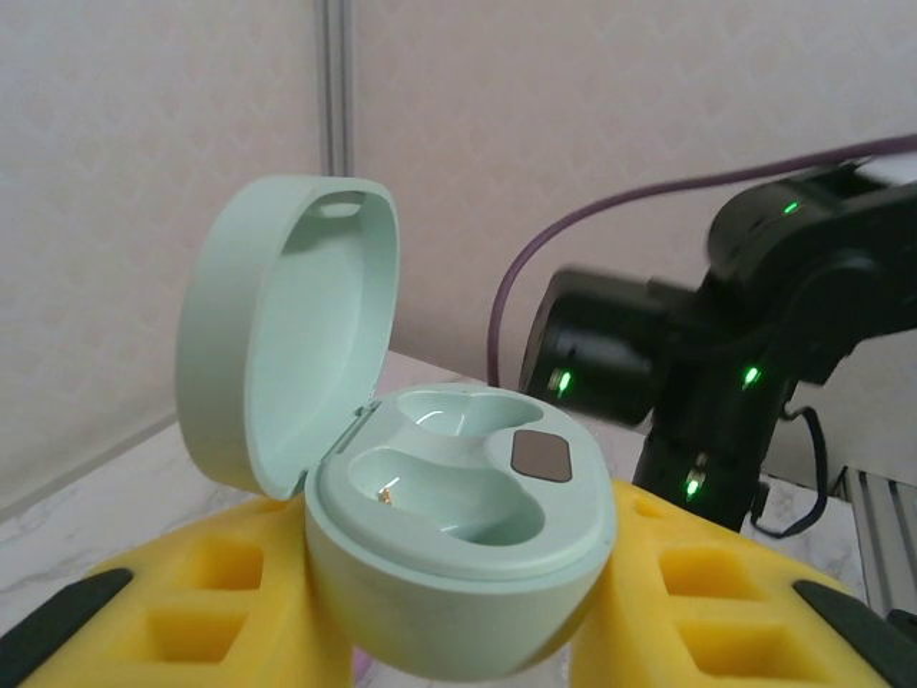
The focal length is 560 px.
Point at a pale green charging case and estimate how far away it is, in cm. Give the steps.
Pixel: (459, 559)
Opposite edges: (211, 230), (556, 647)
Span in the image = √((556 − 211)² + (647 − 230)²) = 541 px
True span ≈ 5.9 cm
Depth = focal length × true span / span in the image = 560 × 5.9 / 541 = 6.1 cm
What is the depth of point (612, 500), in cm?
7.3
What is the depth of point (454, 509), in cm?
7.4
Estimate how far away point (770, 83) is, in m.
0.544
